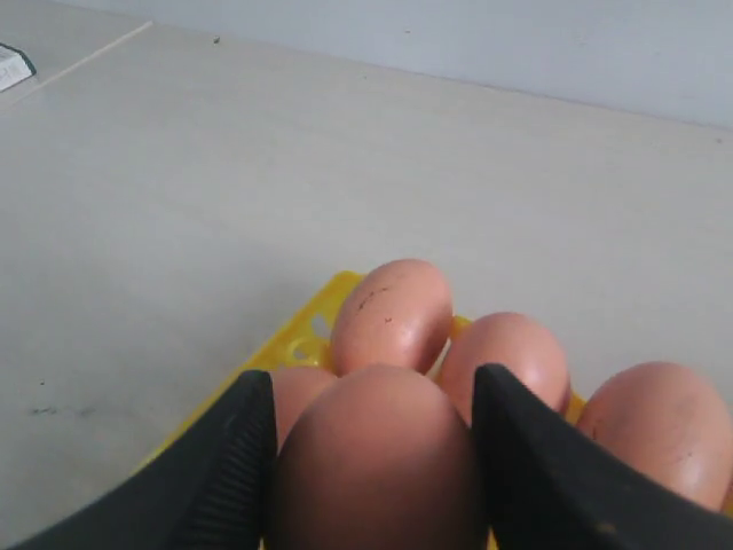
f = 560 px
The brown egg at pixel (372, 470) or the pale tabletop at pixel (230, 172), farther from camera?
The pale tabletop
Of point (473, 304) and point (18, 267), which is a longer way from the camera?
Point (18, 267)
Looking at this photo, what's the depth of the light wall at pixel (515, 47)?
39.3 cm
